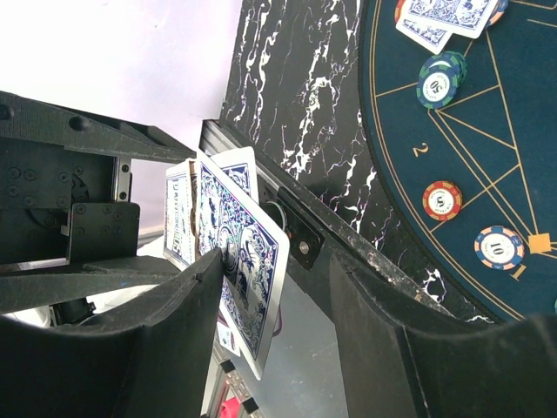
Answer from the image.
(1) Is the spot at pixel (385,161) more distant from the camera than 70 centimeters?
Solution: No.
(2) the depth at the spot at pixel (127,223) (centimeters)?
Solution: 24.0
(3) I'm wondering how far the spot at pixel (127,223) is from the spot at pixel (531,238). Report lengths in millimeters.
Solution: 336
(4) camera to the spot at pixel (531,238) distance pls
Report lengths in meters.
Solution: 0.298
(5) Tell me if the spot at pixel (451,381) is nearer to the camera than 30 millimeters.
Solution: No.
